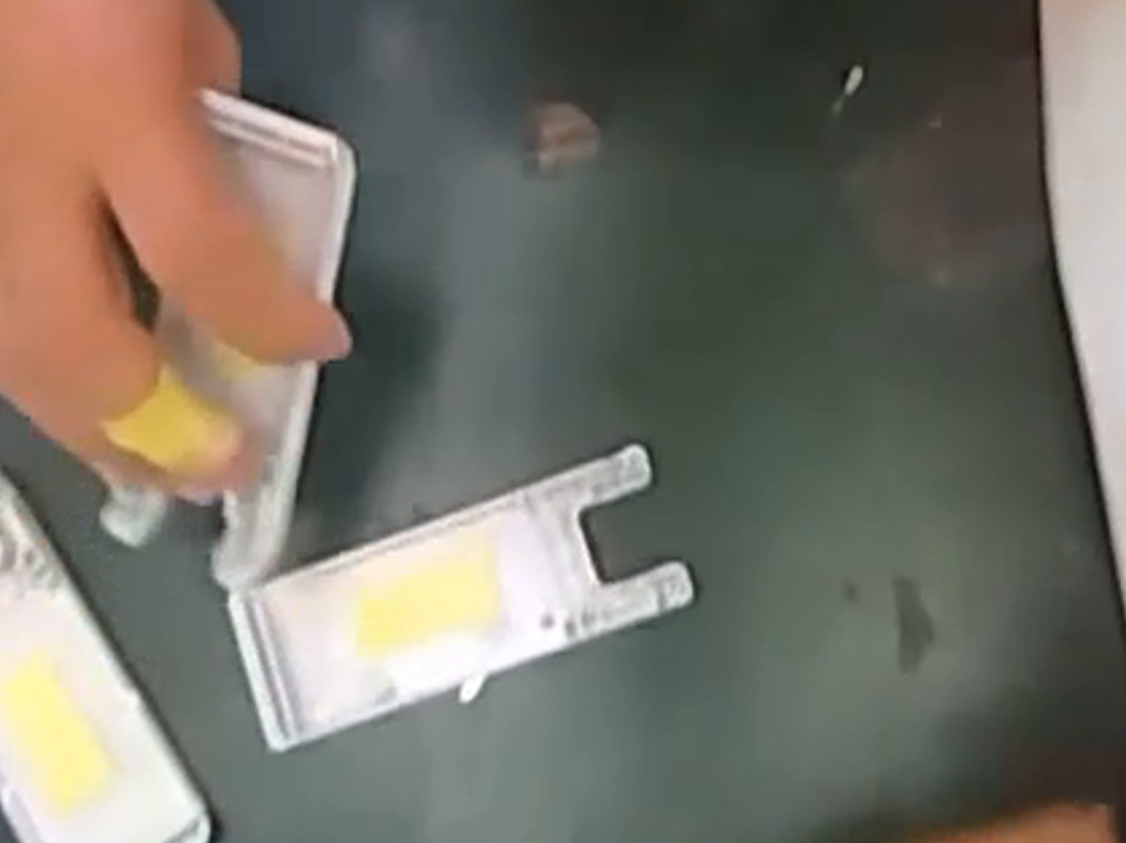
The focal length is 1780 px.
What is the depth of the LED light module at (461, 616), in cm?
43.0
